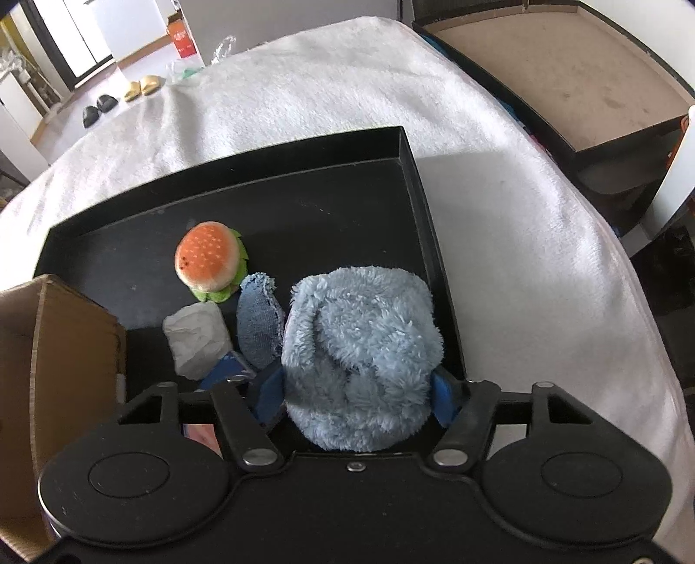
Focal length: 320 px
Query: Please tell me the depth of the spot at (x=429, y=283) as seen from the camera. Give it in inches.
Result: 8.1 inches.
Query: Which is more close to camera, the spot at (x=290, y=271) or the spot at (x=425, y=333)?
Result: The spot at (x=425, y=333).
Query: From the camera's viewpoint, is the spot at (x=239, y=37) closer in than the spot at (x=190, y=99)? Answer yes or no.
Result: No.
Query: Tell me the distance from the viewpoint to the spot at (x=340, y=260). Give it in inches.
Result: 8.7 inches.
